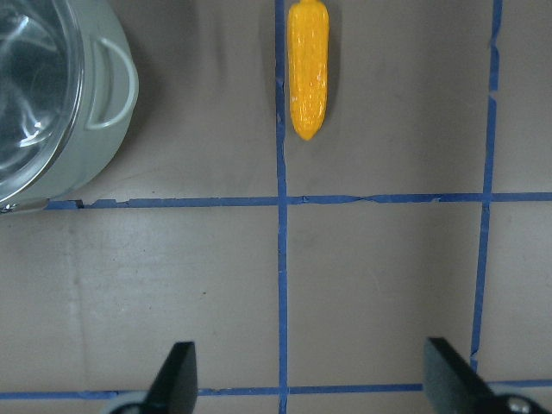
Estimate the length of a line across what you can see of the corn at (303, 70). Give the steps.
True span ≈ 3.8 cm
Edges: (289, 70), (326, 70)
Span in pixels = 326 - 289 = 37 px
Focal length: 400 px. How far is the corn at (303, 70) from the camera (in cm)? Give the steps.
Depth = focal length × true span / span in pixels = 400 × 3.8 / 37 = 41.1 cm
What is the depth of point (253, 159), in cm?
45.4
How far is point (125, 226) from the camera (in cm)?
46.3
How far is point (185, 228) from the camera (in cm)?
46.5
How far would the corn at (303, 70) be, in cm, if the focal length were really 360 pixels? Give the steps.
Depth = focal length × true span / span in pixels = 360 × 3.8 / 37 = 37.0 cm
